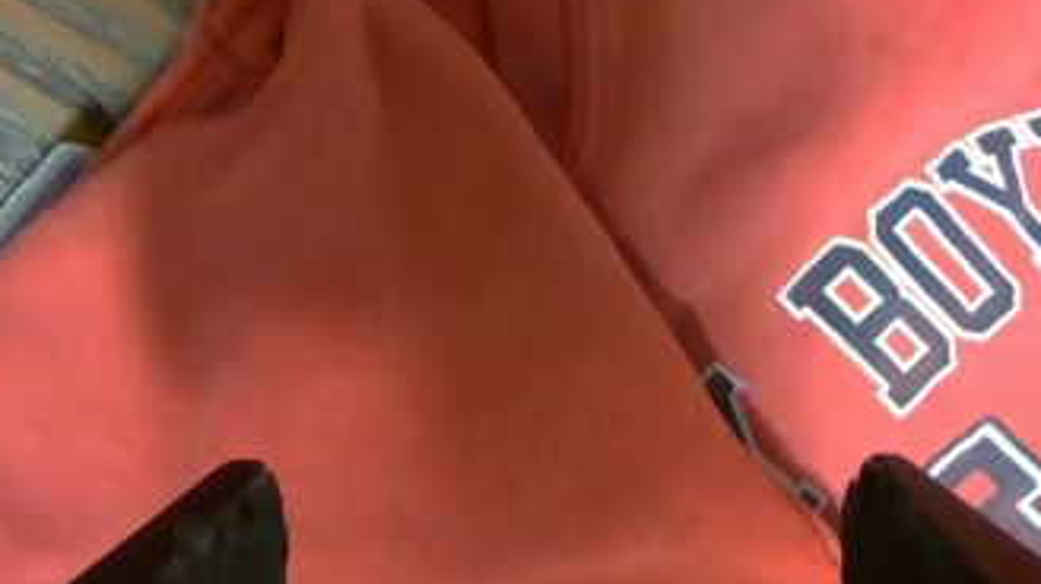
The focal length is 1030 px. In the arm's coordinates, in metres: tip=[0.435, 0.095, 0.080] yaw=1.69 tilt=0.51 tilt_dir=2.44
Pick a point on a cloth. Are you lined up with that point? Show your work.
Cloth: at (864, 30)
Spot straight below the gripper: (367, 288)
Offset right in the image: about 0.101 m
Offset up in the image: about 0.044 m
Image right, in the arm's axes = (cos(yaw), sin(yaw)) = (cos(1.69), sin(1.69)) = (-0.119, 0.993)
Image up, in the arm's axes = (-sin(yaw), cos(yaw)) = (-0.993, -0.119)
Move = offset right * image right + offset up * image up = 0.101 * (-0.119, 0.993) + 0.044 * (-0.993, -0.119) = (-0.056, 0.095) m
Target = tip + move = (0.435, 0.095) + (-0.056, 0.095) = (0.379, 0.190) m
Length of the move = sqrt((-0.056)^2 + 0.095^2) = 0.110 m
Lined up (within 0.02 m)? 0.110 >= 0.02, so no
